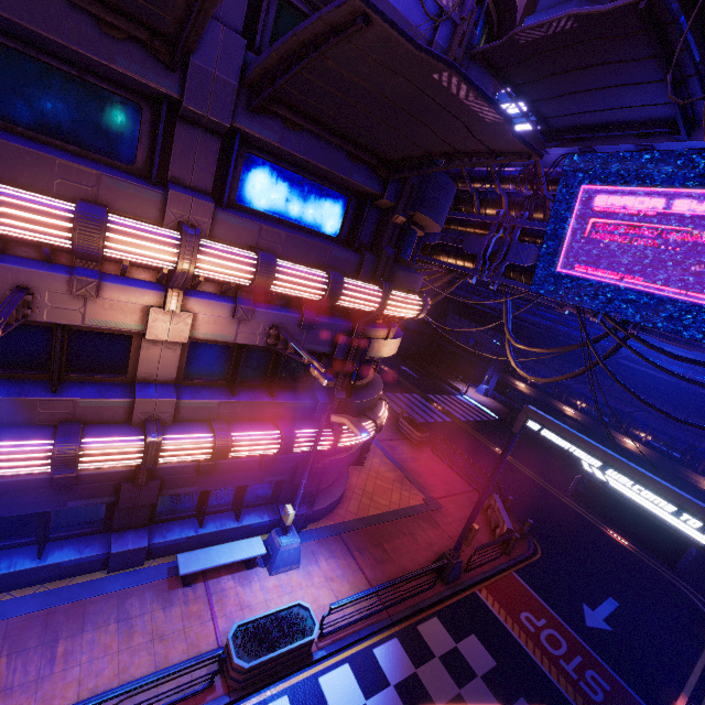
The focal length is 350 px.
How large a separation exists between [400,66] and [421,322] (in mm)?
39601

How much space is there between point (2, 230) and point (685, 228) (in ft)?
47.0

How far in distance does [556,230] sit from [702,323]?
467cm

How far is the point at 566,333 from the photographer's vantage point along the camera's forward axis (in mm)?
31391

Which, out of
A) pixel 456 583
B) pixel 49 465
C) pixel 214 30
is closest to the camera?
pixel 214 30

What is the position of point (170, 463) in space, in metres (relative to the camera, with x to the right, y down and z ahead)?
(-4.91, 2.98, 9.50)

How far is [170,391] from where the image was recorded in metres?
8.81

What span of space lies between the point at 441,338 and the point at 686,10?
39431 mm

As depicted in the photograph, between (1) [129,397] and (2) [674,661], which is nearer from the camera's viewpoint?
(1) [129,397]

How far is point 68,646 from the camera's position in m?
7.98

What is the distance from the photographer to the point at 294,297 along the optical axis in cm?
933

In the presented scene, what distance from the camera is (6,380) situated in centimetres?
730

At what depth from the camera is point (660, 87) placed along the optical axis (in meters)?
8.02

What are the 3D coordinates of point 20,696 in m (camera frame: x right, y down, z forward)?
(-6.62, 6.86, 7.03)

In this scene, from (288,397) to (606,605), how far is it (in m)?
16.1

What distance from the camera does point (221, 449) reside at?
902 cm

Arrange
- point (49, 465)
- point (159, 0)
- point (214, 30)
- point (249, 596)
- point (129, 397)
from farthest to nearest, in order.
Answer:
1. point (249, 596)
2. point (129, 397)
3. point (49, 465)
4. point (214, 30)
5. point (159, 0)

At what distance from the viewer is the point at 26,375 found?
24.6 feet

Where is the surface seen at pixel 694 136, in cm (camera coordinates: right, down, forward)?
(832, -527, 858)

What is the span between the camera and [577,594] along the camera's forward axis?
583 inches

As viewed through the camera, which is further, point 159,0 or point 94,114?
point 94,114

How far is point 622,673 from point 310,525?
11.7 meters

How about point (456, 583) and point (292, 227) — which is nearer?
point (292, 227)
